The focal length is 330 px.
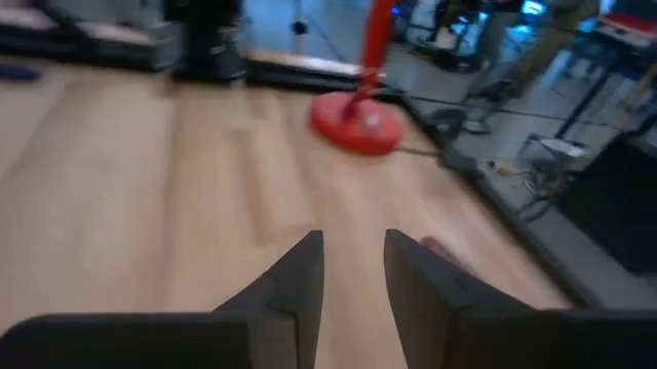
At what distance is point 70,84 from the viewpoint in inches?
16.76

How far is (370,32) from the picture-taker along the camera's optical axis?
0.411 m

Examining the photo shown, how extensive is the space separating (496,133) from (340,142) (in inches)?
118.81

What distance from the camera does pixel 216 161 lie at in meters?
0.381

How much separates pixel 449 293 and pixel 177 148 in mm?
379

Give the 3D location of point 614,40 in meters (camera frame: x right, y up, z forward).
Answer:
(2.149, 1.093, 2.453)

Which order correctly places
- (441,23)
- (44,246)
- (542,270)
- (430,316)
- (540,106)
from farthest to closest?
(441,23), (540,106), (542,270), (44,246), (430,316)

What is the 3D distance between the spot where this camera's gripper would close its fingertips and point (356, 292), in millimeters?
199

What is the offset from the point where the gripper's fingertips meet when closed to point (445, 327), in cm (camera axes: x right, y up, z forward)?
(1.3, -0.9, -4.4)

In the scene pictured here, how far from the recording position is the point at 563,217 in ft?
7.051

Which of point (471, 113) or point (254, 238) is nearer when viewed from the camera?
point (254, 238)

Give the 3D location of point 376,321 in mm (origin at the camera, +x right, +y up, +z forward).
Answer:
(42, -112, 276)

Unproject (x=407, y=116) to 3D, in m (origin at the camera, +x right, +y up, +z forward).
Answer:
(0.151, 0.132, 0.619)

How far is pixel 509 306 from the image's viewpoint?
0.060 m

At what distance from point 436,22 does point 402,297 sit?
203.92 inches

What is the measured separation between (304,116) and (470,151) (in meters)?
2.408

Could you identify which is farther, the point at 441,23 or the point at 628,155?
the point at 441,23

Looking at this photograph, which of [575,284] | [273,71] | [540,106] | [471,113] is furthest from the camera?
[540,106]

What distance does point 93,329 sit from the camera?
3.4cm

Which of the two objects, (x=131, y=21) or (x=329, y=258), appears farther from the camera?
(x=131, y=21)

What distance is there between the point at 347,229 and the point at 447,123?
1.134 ft

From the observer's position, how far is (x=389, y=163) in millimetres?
476

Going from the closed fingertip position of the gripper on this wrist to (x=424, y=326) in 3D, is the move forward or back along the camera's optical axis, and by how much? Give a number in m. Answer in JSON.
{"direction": "back", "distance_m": 0.034}

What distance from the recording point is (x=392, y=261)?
0.095m

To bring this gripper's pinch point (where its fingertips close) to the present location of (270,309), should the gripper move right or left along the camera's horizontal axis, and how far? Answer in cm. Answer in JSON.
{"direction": "left", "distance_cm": 2.0}

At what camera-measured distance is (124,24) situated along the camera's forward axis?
59.6 cm

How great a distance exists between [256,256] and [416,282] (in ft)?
0.772
